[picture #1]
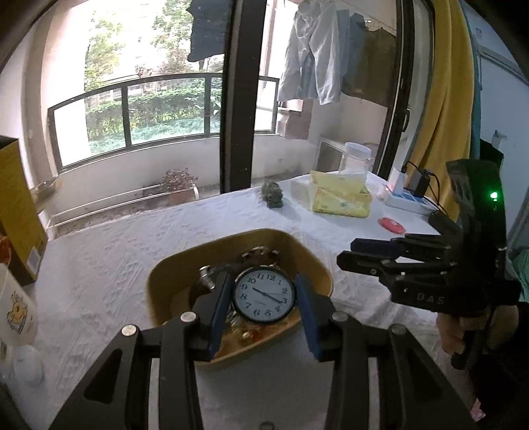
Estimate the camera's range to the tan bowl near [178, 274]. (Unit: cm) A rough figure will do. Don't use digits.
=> twenty centimetres
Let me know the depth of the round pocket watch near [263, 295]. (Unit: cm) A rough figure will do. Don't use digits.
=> twelve centimetres
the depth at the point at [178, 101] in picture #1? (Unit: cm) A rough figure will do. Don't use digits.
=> one hundred forty-five centimetres
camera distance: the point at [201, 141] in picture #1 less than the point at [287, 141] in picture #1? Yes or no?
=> yes
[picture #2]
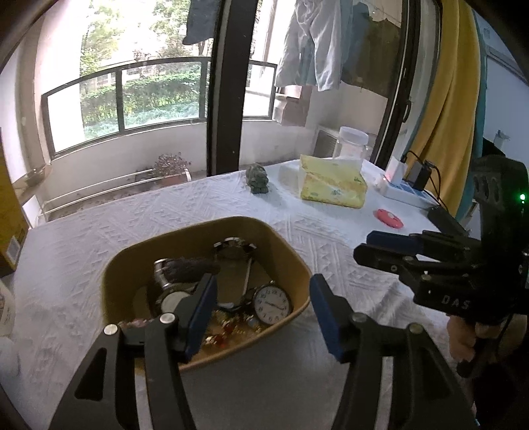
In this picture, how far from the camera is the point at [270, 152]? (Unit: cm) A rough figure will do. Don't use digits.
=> two hundred thirteen centimetres
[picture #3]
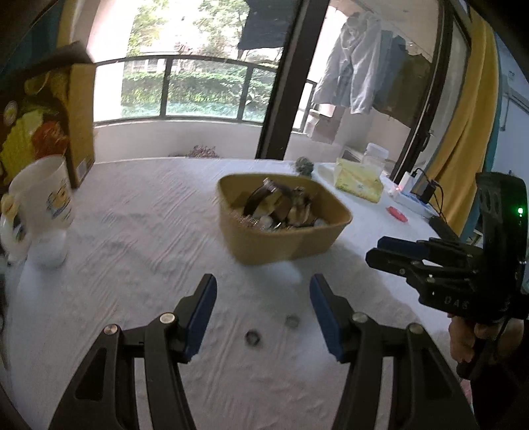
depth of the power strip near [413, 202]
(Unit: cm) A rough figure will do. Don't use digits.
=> forty-six centimetres
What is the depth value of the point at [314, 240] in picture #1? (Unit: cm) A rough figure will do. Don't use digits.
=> thirty-one centimetres
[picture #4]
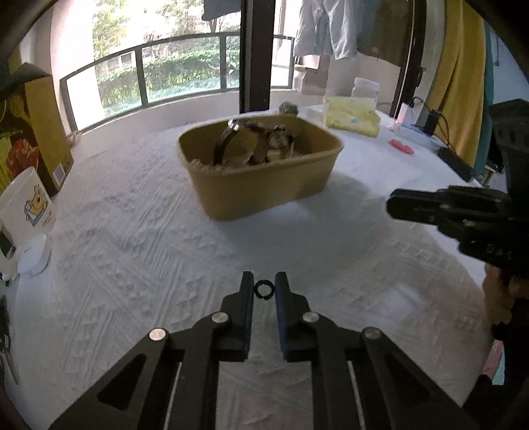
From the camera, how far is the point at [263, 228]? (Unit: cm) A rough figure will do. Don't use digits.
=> eighteen centimetres
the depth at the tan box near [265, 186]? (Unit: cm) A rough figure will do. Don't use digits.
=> seventeen centimetres
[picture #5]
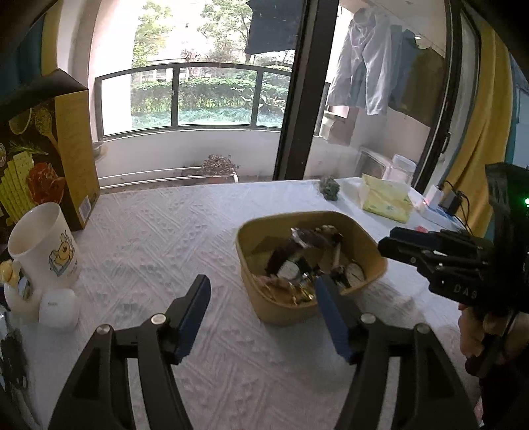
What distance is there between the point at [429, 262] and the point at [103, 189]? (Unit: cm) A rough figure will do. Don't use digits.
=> two hundred eighteen centimetres
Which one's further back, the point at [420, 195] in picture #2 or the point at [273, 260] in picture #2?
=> the point at [420, 195] in picture #2
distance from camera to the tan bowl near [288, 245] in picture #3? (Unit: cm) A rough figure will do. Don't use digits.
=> twenty-one centimetres
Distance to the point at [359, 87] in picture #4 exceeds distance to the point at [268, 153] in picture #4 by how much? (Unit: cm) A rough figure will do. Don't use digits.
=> eleven centimetres
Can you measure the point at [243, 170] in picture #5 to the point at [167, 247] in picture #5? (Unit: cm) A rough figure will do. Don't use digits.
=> one hundred eighty-two centimetres
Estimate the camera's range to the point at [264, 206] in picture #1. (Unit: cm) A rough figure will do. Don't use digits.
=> thirty-eight centimetres
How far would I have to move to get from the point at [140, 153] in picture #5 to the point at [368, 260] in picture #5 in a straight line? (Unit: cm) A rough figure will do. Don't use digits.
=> one hundred ninety-two centimetres
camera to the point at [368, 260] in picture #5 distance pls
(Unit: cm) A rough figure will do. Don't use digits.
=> twenty-three centimetres
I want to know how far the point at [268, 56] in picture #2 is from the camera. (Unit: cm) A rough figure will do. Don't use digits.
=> one hundred fifty-seven centimetres
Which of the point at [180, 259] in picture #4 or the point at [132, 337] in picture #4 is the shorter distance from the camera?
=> the point at [132, 337] in picture #4
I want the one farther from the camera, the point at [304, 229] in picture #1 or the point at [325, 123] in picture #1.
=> the point at [325, 123] in picture #1
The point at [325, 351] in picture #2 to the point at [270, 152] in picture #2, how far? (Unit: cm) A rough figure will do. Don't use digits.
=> two hundred eighteen centimetres
